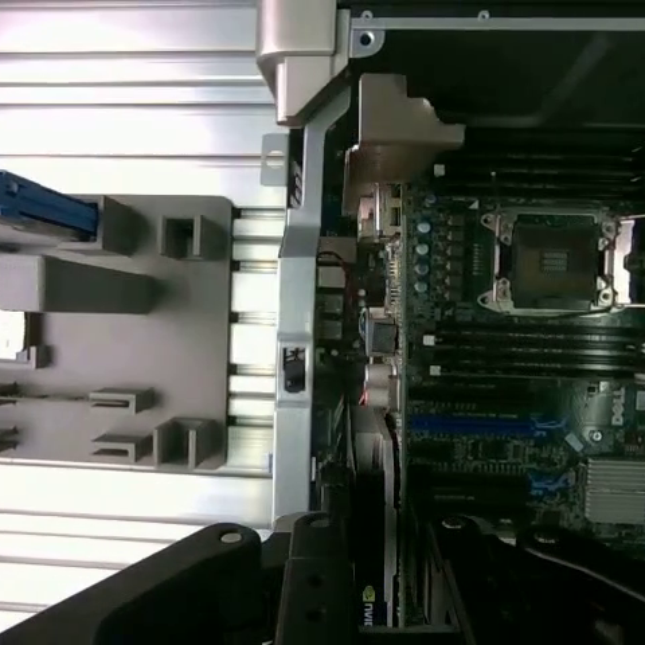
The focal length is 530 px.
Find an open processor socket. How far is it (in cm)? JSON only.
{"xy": [550, 255], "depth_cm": 36.7}
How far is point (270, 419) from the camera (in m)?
0.403
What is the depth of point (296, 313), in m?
0.232
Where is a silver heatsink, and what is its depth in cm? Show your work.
Location: (618, 491)
Edge pixels: (618, 460), (618, 523)
Span in the image = 523 − 460 = 63 px
Real span ≈ 4.4 cm
Depth = focal length × real span / span in the image = 530 × 4.4 / 63 = 37.0 cm
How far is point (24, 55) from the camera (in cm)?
41.1
